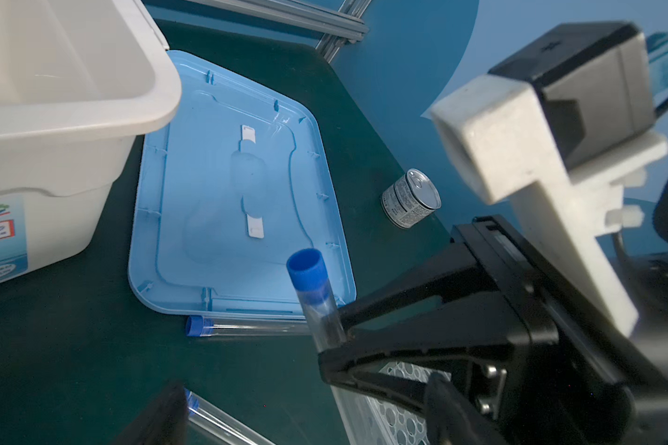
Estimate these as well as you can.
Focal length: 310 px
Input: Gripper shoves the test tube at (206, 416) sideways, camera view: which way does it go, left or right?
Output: left
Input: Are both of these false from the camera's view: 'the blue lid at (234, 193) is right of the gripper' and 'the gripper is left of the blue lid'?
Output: yes
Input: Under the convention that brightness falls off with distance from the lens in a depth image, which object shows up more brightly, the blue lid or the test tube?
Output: the test tube
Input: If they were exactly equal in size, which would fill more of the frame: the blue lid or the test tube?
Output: the test tube
